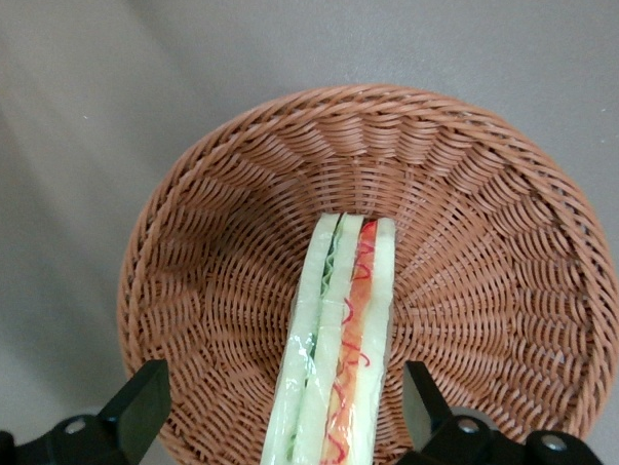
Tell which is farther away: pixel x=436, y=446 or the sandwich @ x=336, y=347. sandwich @ x=336, y=347
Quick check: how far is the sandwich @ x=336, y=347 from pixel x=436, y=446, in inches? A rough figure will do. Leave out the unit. 4
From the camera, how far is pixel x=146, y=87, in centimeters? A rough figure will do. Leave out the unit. 27
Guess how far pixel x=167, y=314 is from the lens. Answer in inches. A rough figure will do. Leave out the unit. 11
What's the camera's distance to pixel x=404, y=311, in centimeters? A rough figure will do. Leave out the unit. 27
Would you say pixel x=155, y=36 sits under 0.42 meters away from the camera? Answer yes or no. yes
